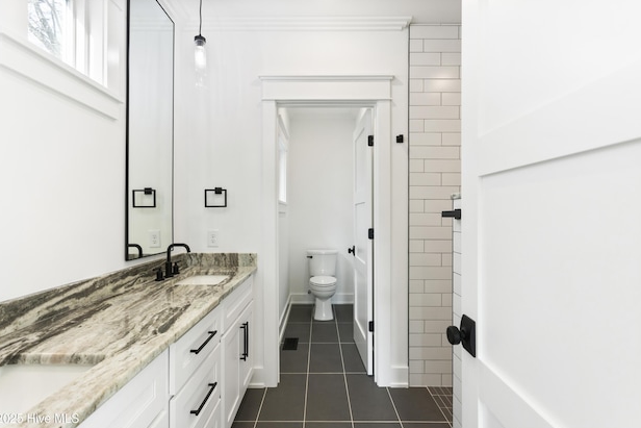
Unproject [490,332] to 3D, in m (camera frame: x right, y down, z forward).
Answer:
(0.36, 0.25, 0.60)

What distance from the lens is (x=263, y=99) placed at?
2.11 meters

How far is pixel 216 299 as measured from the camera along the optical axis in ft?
4.32

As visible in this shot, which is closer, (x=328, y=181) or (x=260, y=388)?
(x=260, y=388)

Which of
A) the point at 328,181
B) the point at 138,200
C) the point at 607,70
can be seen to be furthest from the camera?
the point at 328,181

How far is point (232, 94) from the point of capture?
214cm

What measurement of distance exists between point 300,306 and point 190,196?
2281 mm

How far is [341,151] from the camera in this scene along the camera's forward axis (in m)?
3.98

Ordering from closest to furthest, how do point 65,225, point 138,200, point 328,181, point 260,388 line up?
point 65,225, point 138,200, point 260,388, point 328,181

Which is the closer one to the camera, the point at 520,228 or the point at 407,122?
the point at 520,228

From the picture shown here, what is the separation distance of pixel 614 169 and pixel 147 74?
7.13 ft

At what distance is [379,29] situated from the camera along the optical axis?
2.13m

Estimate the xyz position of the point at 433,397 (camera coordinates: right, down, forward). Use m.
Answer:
(0.80, 1.29, 1.99)

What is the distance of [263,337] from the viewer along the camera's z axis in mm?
2099

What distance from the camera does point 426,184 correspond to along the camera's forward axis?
214 centimetres

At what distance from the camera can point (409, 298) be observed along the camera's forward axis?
2.14m

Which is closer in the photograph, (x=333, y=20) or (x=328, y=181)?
(x=333, y=20)

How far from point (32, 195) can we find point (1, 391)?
657 millimetres

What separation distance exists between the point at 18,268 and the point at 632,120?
1.61m

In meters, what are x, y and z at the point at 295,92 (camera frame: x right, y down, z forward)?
(-0.19, -0.91, 2.12)

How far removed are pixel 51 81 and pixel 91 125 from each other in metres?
0.24

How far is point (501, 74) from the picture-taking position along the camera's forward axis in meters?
0.57

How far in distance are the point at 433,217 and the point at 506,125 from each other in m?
1.68
